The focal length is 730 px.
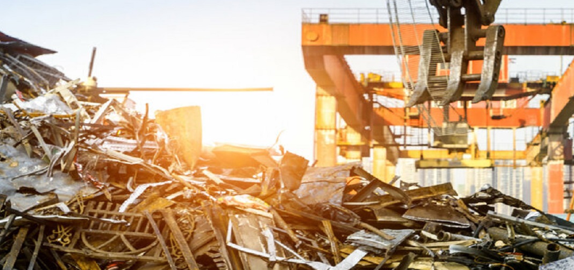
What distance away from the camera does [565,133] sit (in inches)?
1037

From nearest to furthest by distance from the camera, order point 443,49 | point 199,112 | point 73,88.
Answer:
point 443,49 < point 199,112 < point 73,88

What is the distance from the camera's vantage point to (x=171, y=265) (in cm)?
633

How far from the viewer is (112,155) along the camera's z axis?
8.20 meters

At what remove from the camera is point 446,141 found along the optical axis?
24.5 meters

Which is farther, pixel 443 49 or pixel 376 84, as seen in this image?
pixel 376 84

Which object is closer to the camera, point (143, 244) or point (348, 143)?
point (143, 244)

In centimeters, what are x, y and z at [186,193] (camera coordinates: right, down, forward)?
(-102, 60, 763)

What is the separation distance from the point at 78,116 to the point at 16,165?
975mm

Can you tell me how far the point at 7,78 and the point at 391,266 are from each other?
24.8 feet

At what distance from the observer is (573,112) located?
24.4 meters

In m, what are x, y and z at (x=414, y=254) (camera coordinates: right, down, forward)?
(1.09, 1.02, 6.22)

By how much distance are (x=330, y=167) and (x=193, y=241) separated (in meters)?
2.35

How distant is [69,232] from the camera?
671 centimetres

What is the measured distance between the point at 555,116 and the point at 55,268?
863 inches

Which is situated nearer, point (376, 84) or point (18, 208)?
point (18, 208)

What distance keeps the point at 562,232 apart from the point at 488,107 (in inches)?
872

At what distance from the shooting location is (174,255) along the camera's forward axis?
6.57 meters

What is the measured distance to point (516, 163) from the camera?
31798mm

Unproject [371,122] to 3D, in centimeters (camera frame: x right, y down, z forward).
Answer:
(324, -48, 2784)

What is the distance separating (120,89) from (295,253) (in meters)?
8.53

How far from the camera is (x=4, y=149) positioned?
8.12 m

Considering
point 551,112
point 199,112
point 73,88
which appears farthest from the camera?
point 551,112
